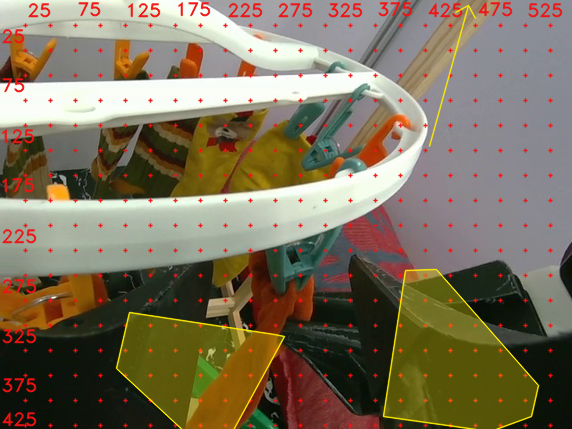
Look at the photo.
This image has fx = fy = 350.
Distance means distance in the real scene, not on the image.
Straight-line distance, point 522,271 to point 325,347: 634mm.
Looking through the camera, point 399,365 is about 88mm away.
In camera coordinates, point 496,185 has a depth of 661mm.
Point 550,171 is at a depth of 591mm.
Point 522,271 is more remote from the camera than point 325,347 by 473mm.
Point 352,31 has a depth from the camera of 733mm.
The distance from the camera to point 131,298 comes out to 92mm.
